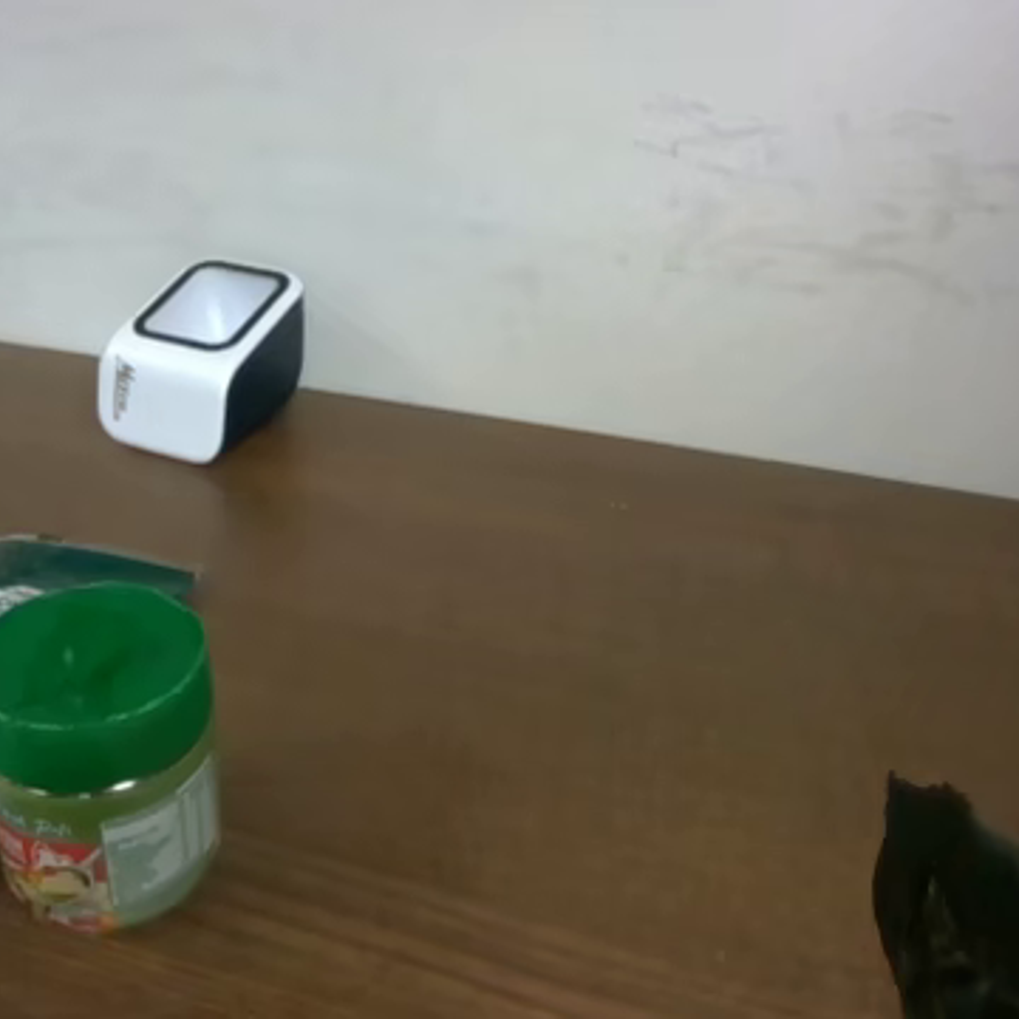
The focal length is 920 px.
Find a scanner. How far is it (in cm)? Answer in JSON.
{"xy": [202, 360], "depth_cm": 53.0}
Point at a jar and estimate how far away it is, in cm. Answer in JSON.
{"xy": [94, 751], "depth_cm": 23.7}
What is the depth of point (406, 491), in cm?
53.6
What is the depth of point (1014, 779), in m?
0.357
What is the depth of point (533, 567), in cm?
47.2
